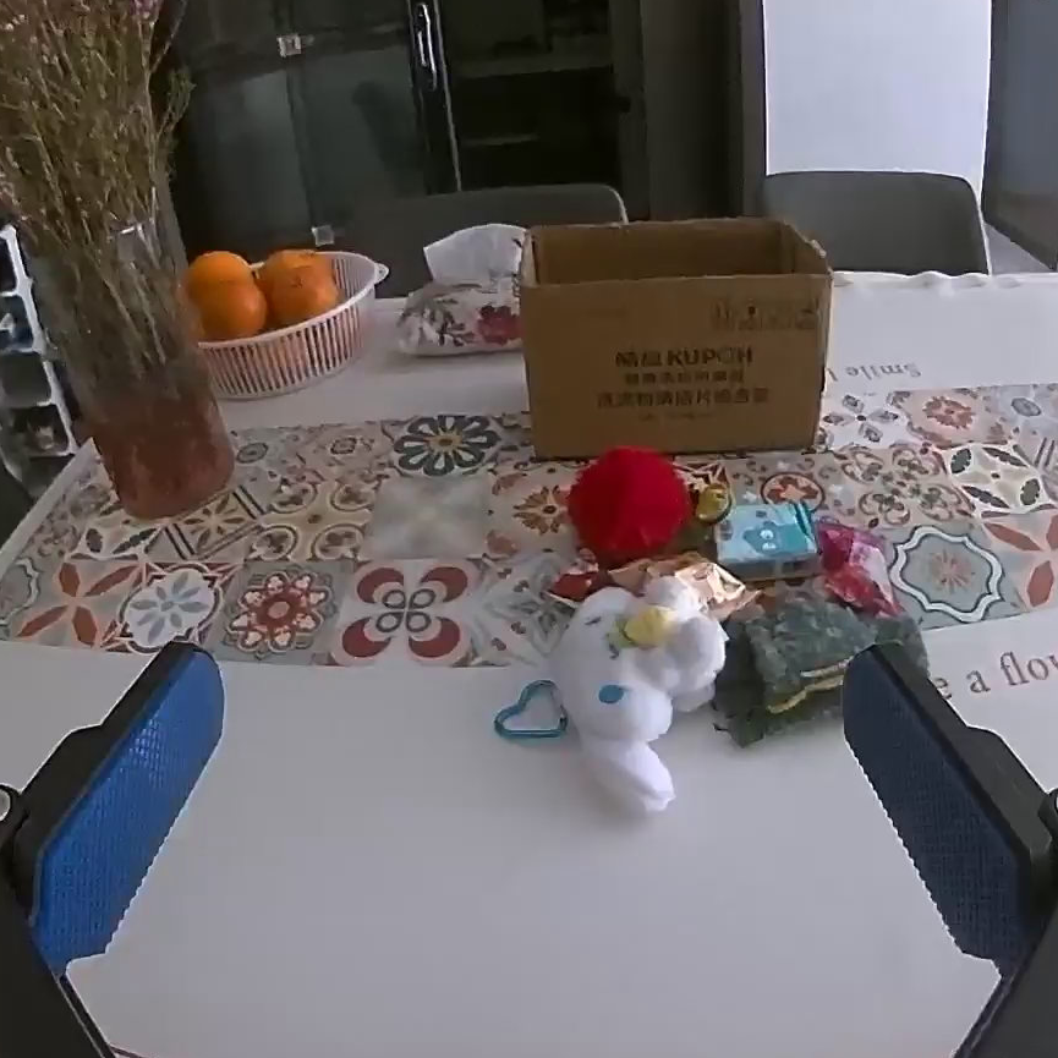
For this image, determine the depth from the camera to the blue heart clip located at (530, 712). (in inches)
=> 16.1 in.
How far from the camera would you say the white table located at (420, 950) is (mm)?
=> 290 mm.
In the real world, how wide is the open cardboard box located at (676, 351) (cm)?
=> 23.1 cm.
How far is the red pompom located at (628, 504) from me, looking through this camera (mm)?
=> 461 mm.
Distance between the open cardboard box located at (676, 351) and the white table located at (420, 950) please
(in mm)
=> 430 mm.
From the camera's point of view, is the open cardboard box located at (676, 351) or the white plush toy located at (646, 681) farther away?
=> The open cardboard box.
